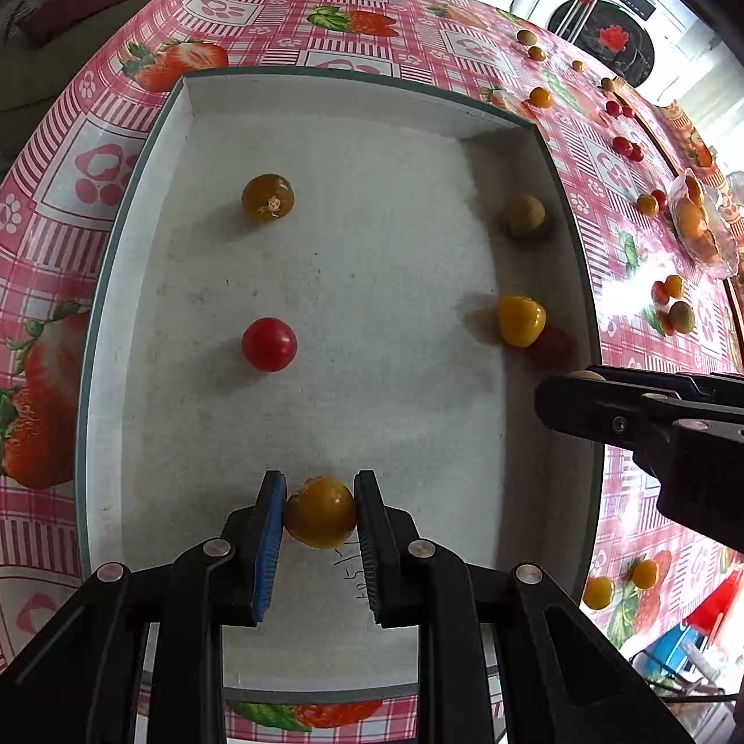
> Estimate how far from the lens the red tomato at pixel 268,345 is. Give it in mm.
approximately 126 millimeters
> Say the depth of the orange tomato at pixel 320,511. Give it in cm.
approximately 10.8 centimeters
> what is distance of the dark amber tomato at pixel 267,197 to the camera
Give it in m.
approximately 0.132 meters
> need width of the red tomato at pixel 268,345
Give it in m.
approximately 0.021 meters
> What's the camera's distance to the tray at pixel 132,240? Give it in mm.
approximately 127 millimeters
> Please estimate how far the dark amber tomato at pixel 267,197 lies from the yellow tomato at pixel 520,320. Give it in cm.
approximately 12.1 centimeters
